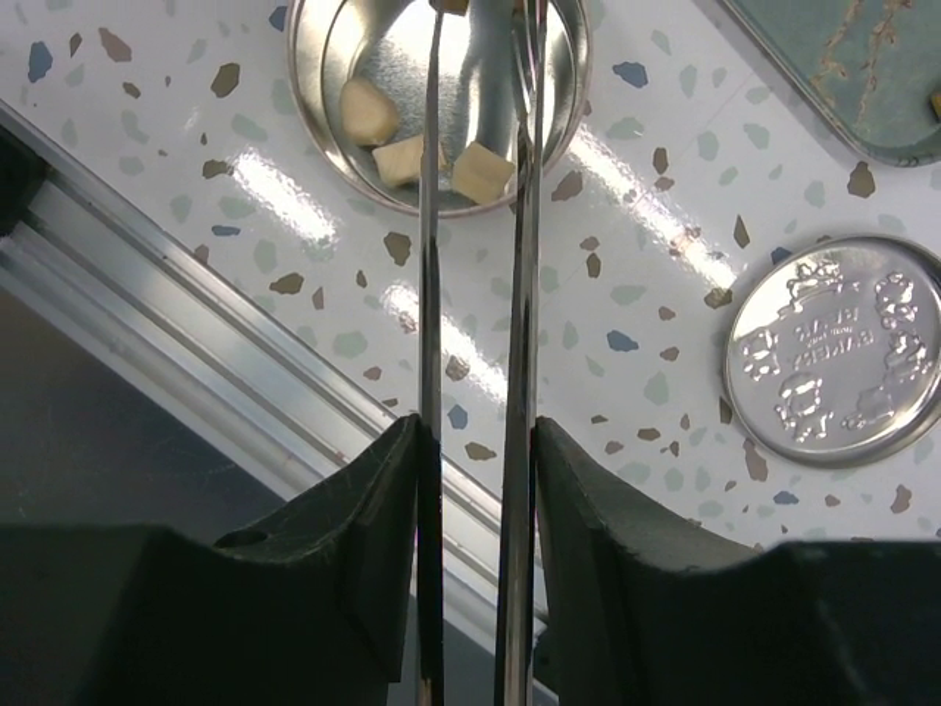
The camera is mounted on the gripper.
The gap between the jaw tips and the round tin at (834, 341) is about 28.0 cm.
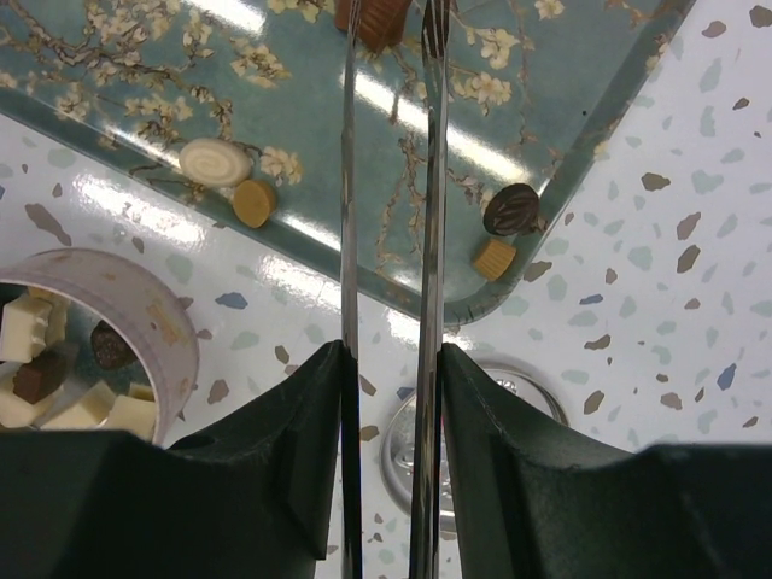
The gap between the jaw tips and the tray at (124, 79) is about 22.5 cm.
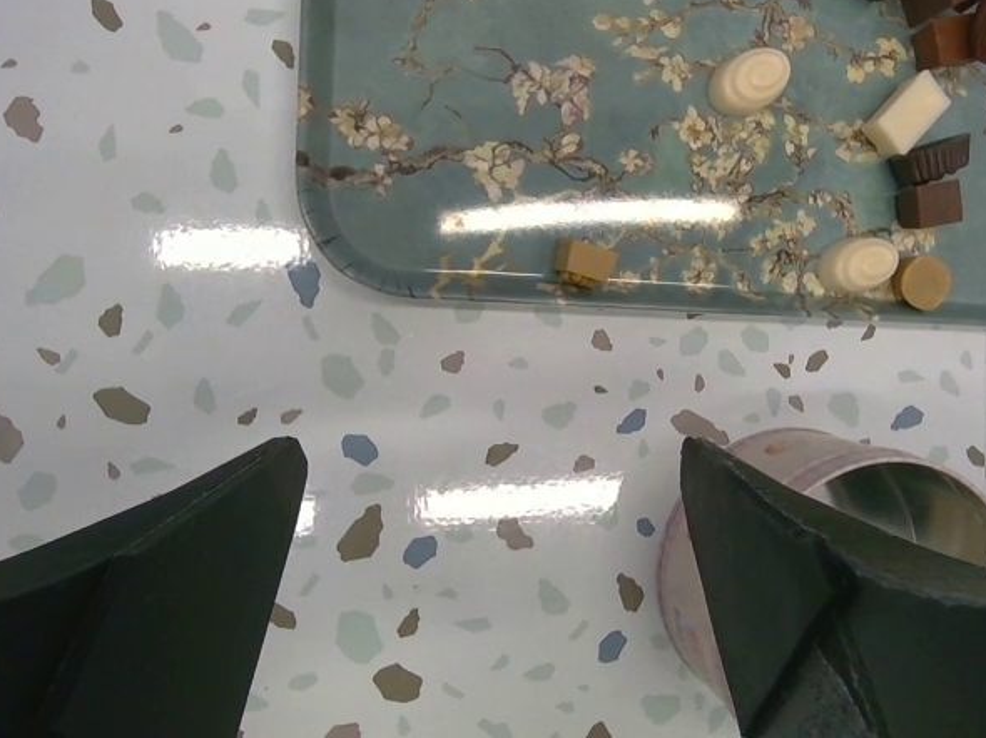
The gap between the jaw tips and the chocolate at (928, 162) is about 26.5 cm.
